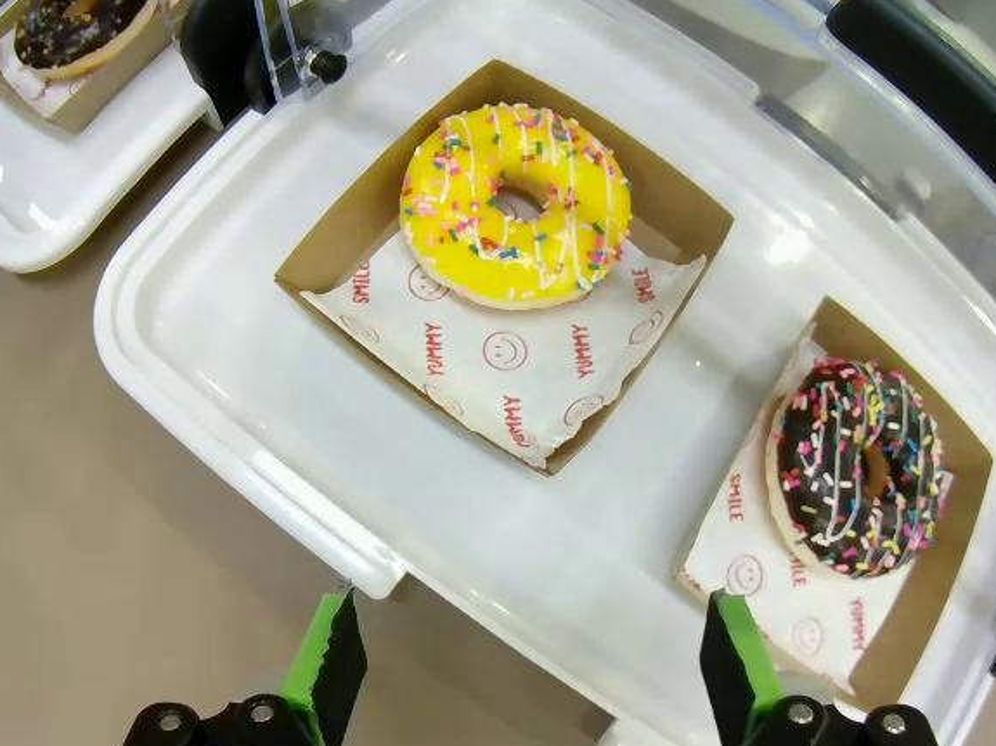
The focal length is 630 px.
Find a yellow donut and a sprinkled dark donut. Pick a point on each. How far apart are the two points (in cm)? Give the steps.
Yellow donut: at (501, 260), depth ≈ 22.7 cm
Sprinkled dark donut: at (54, 35), depth ≈ 23.4 cm
Gap across the image ≈ 29.1 cm
Depth gap = 23.4 − 22.7 = 0.7 cm
Distance = √(gap across the image² + depth gap²) = √(29.1² + 0.7²) = 29.1 cm
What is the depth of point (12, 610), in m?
0.218
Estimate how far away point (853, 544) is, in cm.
21.6
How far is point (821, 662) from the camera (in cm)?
23.8
